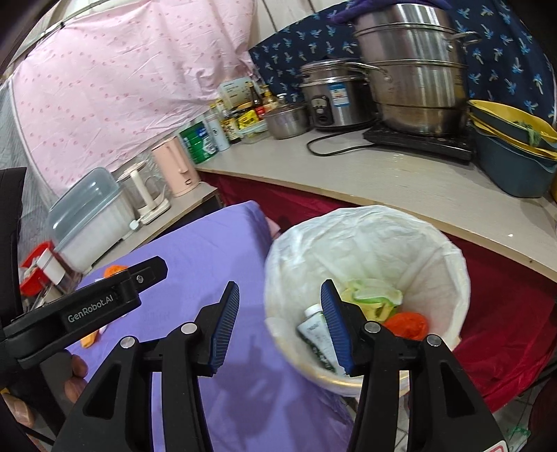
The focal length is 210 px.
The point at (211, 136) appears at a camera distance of 90.4 centimeters.
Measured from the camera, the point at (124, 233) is 68.5 centimeters away.
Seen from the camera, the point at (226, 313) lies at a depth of 9.4 centimeters.
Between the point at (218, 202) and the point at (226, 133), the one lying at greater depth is the point at (226, 133).
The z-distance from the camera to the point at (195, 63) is 78.8 centimeters.
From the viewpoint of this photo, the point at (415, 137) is 37.2 centimeters away.
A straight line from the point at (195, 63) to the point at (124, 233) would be 89.4 centimeters long.
